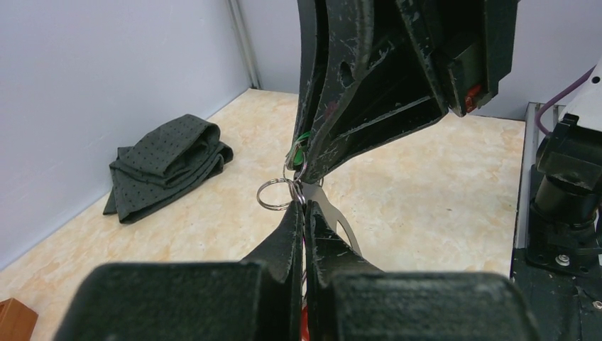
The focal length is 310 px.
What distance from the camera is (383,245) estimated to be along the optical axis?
0.433m

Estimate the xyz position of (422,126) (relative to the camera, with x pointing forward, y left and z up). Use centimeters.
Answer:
(14.8, -5.6, 2.1)

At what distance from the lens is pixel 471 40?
0.098m

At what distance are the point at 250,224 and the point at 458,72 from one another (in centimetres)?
43.7

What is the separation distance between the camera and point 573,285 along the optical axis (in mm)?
343

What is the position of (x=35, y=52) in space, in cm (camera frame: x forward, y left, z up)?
(51.1, 45.5, 19.9)

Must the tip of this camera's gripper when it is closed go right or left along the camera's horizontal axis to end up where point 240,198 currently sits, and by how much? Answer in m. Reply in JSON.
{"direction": "left", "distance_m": 0.119}

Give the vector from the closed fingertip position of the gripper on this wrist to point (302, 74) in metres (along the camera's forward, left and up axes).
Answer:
(-0.012, 0.002, 0.062)

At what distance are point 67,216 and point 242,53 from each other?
1.991ft

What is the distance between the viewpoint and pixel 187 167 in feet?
2.034

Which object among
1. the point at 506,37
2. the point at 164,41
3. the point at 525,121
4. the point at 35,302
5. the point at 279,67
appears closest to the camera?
the point at 506,37

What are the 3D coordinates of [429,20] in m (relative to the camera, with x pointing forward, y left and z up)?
(0.092, -0.037, 0.045)

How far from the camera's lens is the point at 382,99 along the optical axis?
0.136 meters

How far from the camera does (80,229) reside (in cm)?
55.8

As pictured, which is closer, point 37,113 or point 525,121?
point 37,113

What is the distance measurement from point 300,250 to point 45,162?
2.186 feet

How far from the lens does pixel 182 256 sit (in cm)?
47.4

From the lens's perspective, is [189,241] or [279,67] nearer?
[189,241]

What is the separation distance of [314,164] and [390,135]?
1.61 inches

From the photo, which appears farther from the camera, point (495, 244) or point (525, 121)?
point (525, 121)

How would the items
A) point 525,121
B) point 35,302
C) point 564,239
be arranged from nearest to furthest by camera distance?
1. point 564,239
2. point 35,302
3. point 525,121

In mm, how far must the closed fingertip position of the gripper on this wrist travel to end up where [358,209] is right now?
356

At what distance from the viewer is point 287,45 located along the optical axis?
0.839 meters

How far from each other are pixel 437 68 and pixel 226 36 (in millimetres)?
852

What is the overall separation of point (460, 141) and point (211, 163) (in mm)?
485

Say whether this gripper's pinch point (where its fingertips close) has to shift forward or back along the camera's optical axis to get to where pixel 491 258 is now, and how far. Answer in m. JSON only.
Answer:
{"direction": "forward", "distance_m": 0.242}

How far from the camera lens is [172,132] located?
0.654 metres
